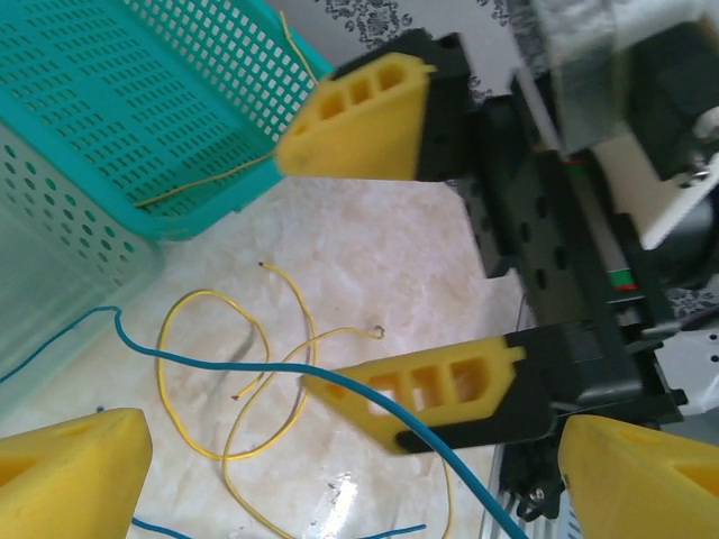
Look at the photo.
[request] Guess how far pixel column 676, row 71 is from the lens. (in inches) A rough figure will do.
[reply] approximately 3in
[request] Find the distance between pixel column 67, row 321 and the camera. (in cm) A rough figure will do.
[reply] approximately 29cm
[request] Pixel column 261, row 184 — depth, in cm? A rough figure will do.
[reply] approximately 30cm
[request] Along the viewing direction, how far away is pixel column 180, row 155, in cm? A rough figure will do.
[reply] approximately 40cm
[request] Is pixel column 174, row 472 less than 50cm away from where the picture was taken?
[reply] yes
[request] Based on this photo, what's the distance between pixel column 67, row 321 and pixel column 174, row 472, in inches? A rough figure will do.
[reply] approximately 5in
